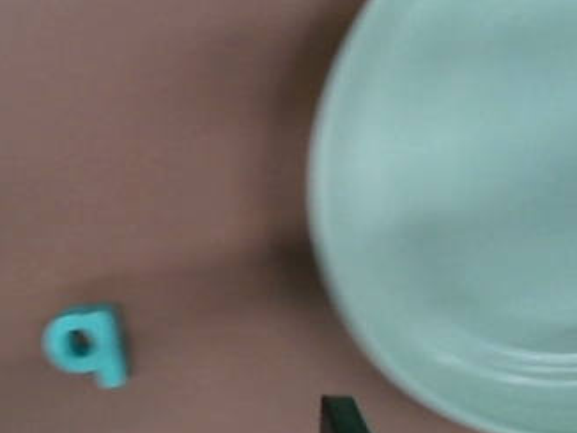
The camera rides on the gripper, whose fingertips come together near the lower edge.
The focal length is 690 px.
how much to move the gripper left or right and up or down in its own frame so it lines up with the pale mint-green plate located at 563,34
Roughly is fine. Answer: Shift 5 inches right and 4 inches up.
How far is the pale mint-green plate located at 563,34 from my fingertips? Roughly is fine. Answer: My estimate: 7 inches.
